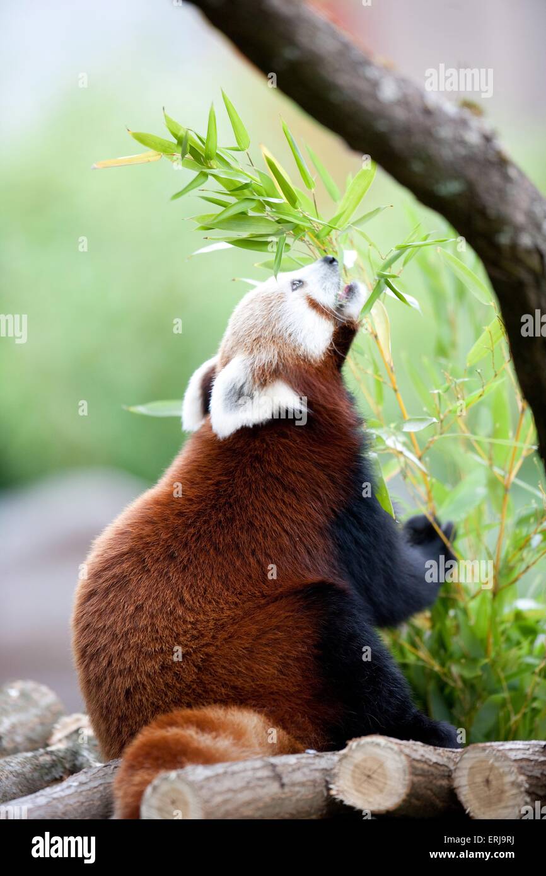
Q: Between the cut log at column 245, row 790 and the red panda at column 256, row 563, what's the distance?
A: 24.1 cm.
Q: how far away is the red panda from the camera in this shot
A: 116.8 cm.
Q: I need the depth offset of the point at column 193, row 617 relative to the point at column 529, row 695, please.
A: -23.2 cm.
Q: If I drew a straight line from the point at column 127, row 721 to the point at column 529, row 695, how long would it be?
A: 49.6 cm.
